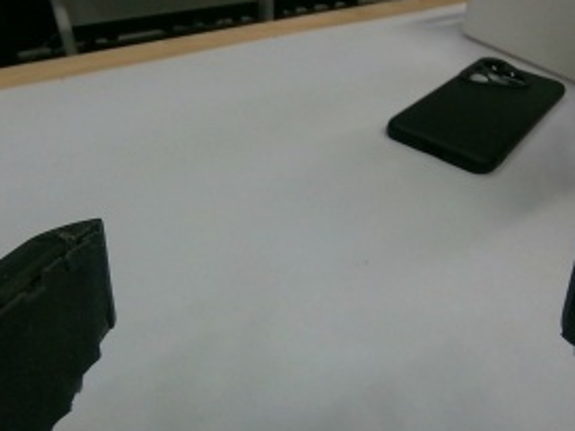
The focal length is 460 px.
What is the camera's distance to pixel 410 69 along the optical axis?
0.405 m

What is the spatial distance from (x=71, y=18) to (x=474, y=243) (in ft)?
5.481

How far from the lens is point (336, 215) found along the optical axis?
0.251 m

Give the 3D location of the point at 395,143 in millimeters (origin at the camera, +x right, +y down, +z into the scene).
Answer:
(73, -48, 310)

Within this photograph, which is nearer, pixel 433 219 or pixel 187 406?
pixel 187 406

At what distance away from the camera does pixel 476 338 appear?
0.628 feet

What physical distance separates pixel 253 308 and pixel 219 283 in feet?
0.072

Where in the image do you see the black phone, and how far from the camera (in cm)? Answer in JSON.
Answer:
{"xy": [478, 113], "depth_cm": 32.6}

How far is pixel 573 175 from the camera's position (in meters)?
0.288

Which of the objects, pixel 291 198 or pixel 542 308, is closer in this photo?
pixel 542 308

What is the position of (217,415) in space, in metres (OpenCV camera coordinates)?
(-0.025, 0.072, 0.164)

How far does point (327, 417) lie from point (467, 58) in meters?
0.377

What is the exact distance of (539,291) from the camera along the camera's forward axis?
0.212 m

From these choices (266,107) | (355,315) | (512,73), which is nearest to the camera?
(355,315)

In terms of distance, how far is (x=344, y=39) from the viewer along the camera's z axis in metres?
0.460

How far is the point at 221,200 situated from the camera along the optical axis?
258 mm

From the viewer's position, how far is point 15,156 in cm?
28.6

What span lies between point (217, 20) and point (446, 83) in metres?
1.827
